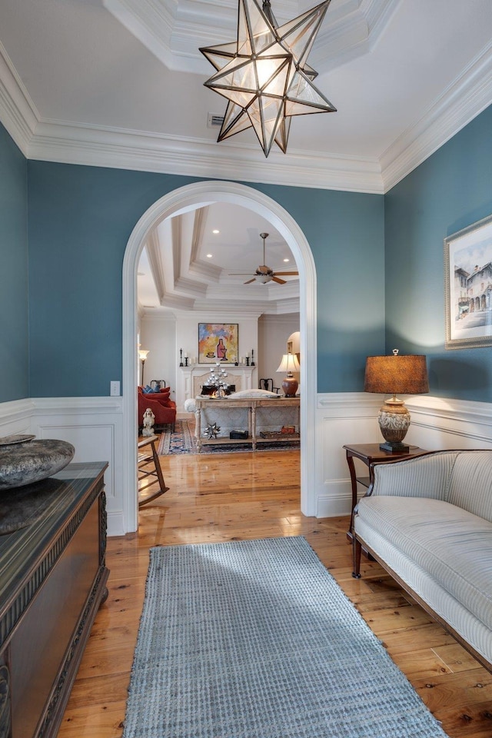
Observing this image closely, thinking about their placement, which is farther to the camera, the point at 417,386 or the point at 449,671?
the point at 417,386

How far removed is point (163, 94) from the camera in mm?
2373

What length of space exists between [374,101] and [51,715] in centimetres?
354

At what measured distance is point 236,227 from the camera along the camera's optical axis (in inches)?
203

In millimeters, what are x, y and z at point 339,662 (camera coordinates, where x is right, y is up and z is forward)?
(403, -1267, 1533)

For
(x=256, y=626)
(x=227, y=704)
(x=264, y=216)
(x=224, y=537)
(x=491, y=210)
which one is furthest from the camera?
(x=264, y=216)

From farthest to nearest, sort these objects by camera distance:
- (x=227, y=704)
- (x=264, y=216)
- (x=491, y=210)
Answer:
(x=264, y=216)
(x=491, y=210)
(x=227, y=704)

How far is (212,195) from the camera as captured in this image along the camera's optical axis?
302 centimetres

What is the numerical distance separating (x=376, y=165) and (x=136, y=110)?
206 centimetres

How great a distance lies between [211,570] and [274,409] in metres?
3.63

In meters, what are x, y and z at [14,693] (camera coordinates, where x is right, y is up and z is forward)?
(-0.56, -0.78, 0.86)

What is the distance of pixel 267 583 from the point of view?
2105mm

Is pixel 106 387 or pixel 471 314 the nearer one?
pixel 471 314

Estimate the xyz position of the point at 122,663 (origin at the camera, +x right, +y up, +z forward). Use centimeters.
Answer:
(-54, -128, 155)

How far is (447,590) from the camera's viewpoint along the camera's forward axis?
1.38m

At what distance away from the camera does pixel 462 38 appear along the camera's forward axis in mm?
1960

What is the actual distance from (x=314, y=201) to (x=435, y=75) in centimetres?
115

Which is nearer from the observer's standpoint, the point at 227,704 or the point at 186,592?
the point at 227,704

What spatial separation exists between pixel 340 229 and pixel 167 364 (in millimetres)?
7648

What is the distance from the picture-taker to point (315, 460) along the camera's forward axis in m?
3.08

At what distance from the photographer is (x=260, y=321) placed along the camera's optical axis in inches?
403

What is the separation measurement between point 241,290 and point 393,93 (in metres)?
6.18

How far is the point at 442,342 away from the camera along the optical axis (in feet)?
8.36
